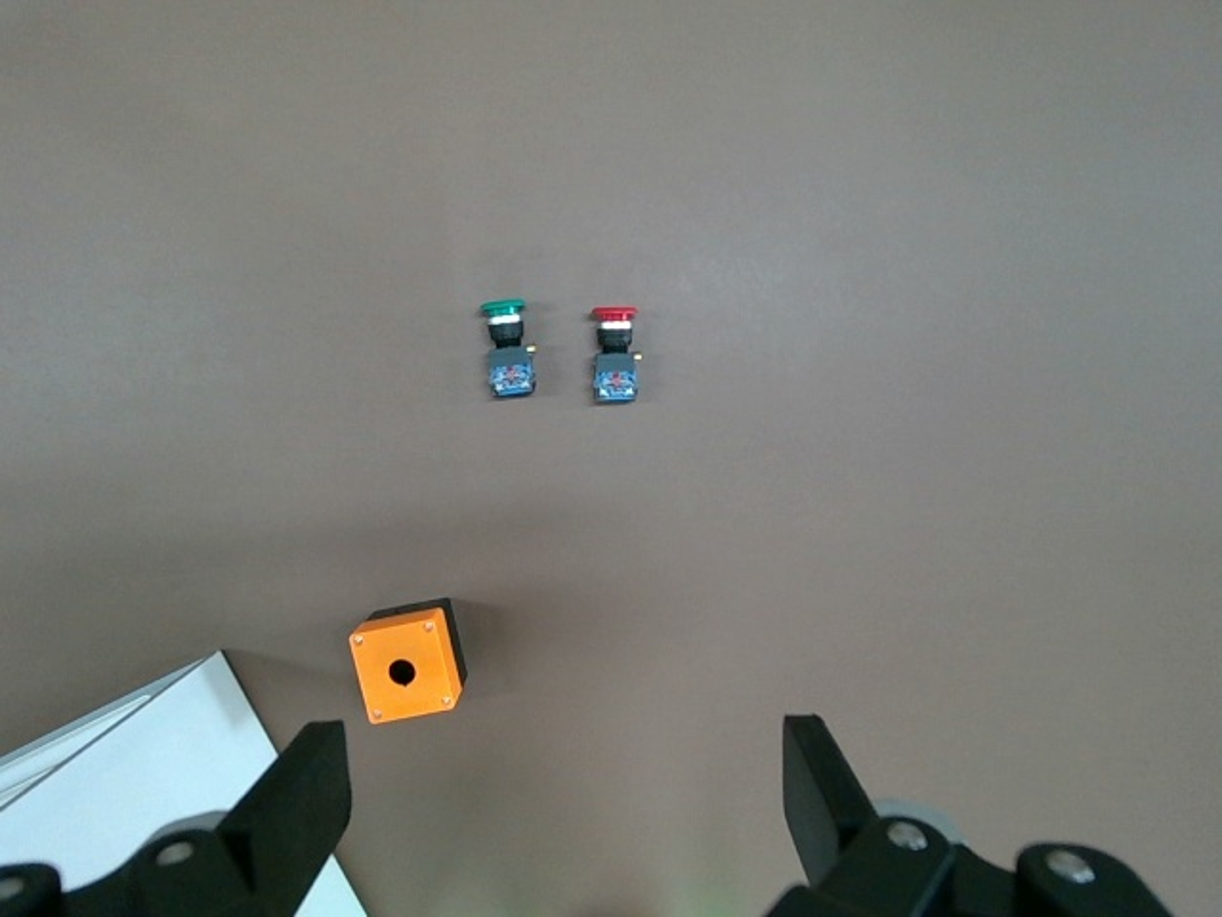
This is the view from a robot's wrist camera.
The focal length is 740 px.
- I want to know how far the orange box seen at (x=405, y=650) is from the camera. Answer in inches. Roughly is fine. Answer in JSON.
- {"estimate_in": 24}
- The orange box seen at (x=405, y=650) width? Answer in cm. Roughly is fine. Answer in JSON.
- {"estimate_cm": 8}
